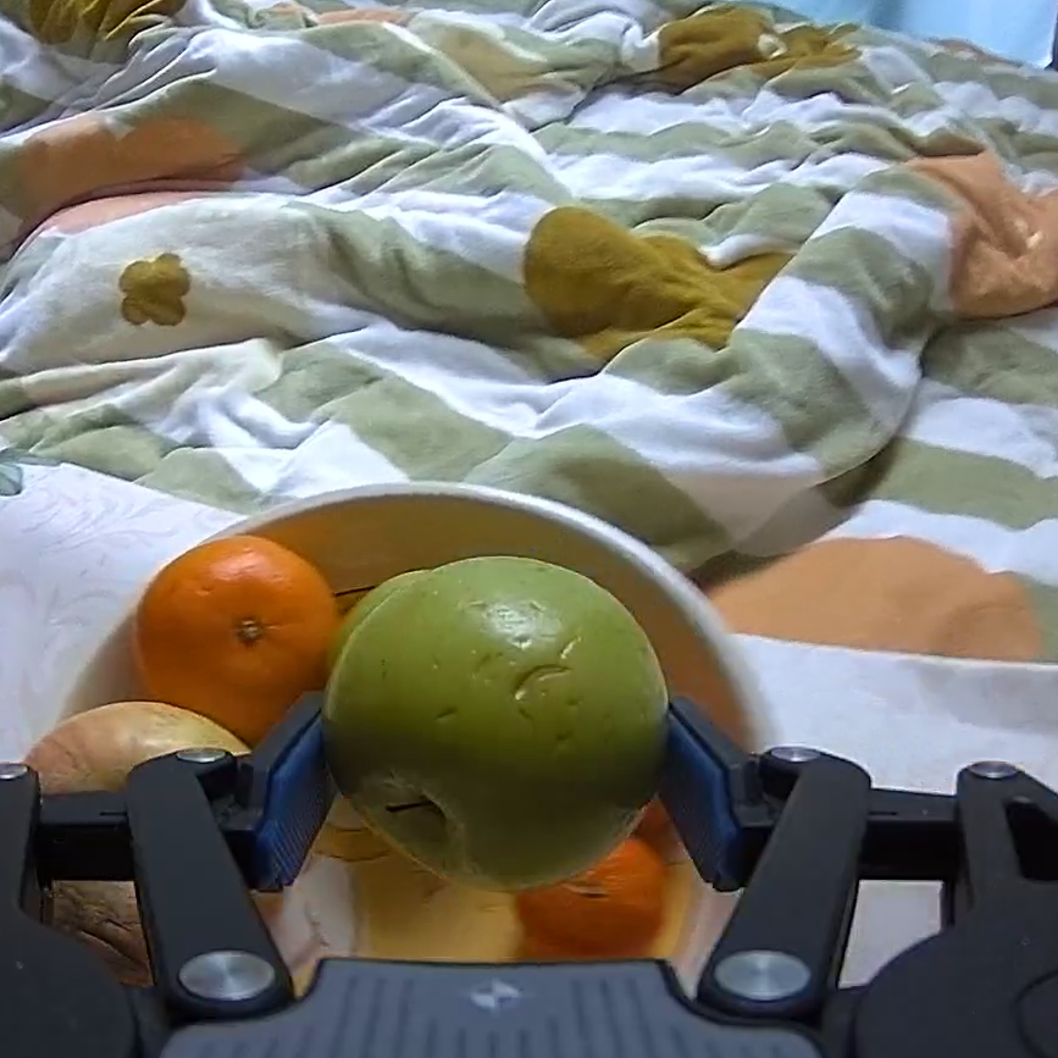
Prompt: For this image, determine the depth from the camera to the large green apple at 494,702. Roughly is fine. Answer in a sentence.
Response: The large green apple at 494,702 appears at a camera distance of 12cm.

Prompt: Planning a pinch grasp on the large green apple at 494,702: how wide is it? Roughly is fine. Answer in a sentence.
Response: The large green apple at 494,702 is approximately 5cm in width.

